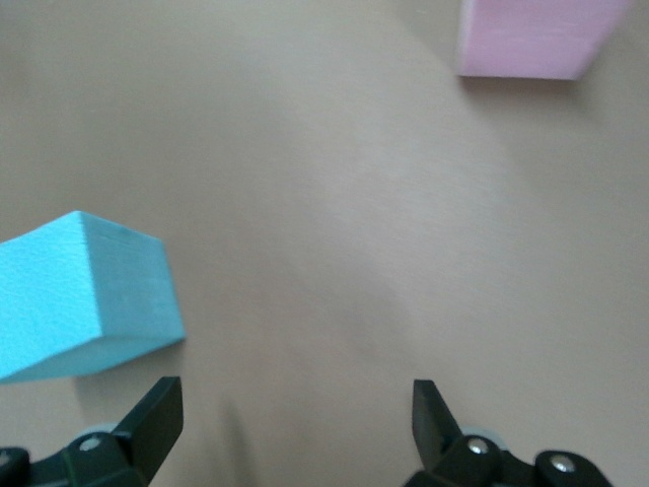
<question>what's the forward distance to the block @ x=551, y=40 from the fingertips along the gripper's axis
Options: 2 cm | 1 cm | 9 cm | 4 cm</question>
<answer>4 cm</answer>
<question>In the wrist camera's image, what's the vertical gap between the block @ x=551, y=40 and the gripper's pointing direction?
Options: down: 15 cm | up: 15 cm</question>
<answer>up: 15 cm</answer>
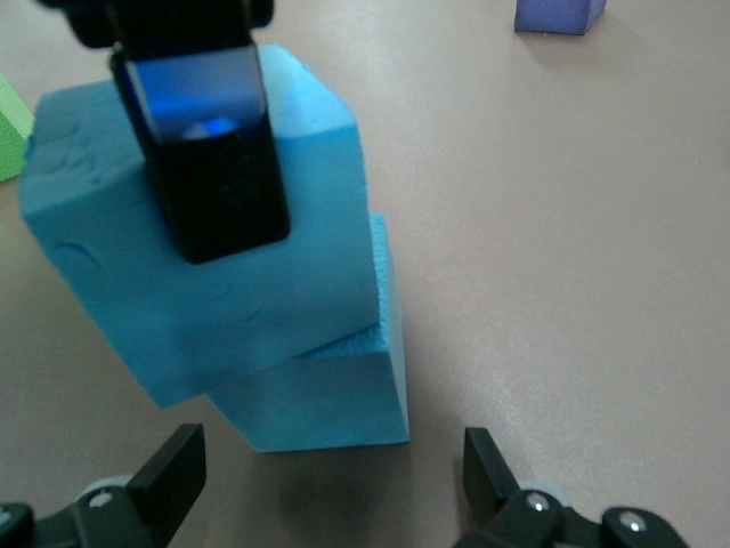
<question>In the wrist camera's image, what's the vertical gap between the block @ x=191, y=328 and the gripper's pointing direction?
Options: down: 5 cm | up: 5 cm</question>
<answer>up: 5 cm</answer>
